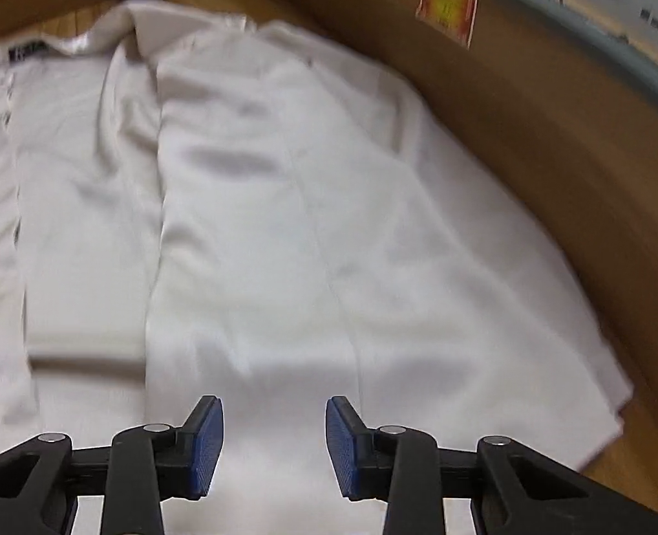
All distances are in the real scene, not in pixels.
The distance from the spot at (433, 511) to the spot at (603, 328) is 24 centimetres.
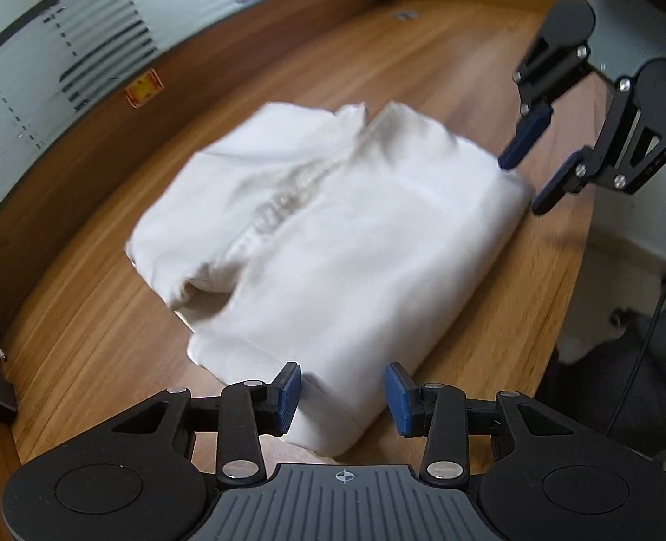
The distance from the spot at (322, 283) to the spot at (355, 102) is 30 centimetres.
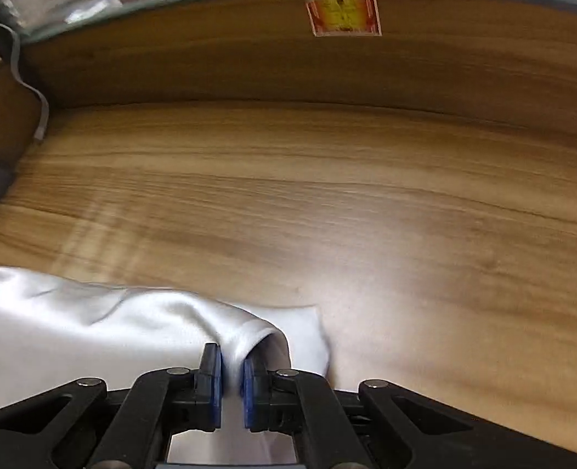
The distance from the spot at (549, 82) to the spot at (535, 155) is 7 centimetres.
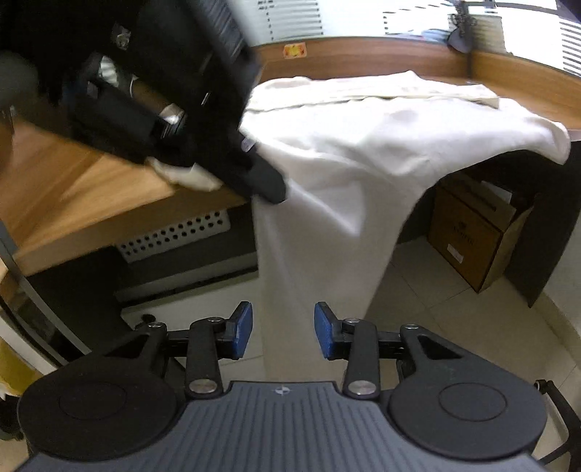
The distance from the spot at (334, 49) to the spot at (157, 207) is 68 centimetres.
